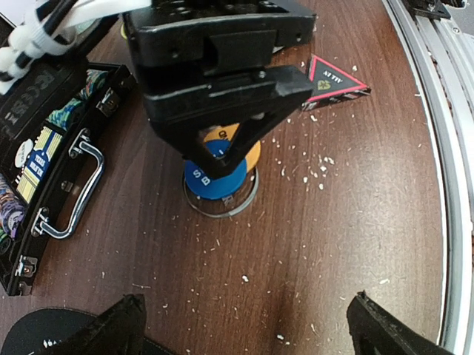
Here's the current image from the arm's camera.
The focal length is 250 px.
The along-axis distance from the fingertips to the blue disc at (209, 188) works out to 3.9 inches.
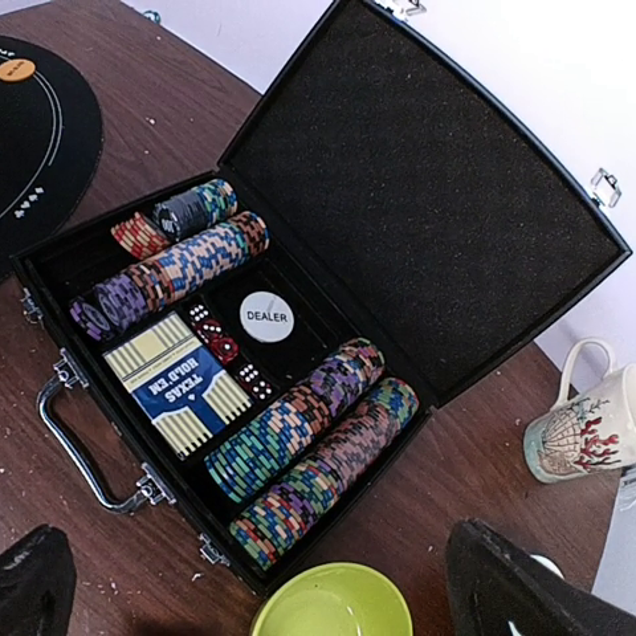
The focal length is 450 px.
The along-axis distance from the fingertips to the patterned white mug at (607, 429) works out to 7.0 inches.
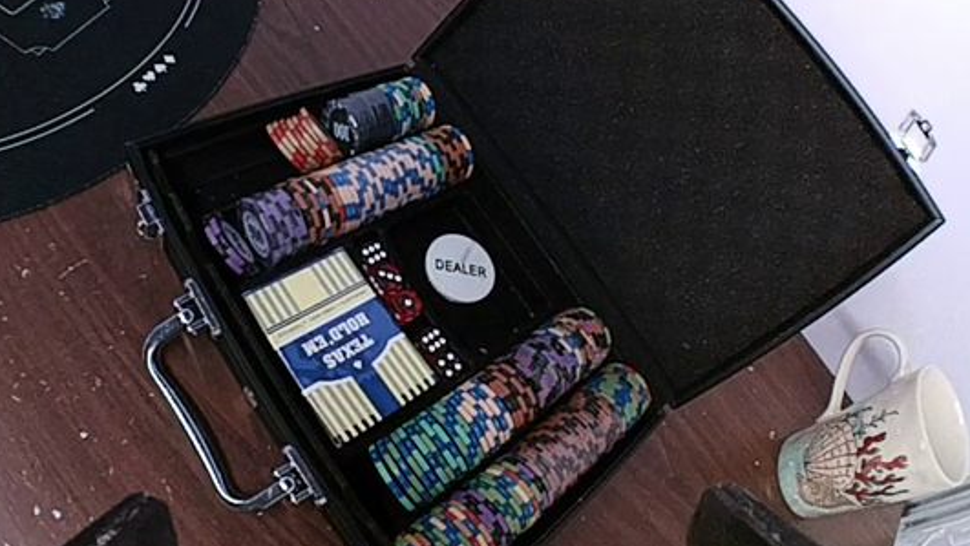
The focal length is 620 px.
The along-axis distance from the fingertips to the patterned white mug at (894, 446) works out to 6.3 inches.
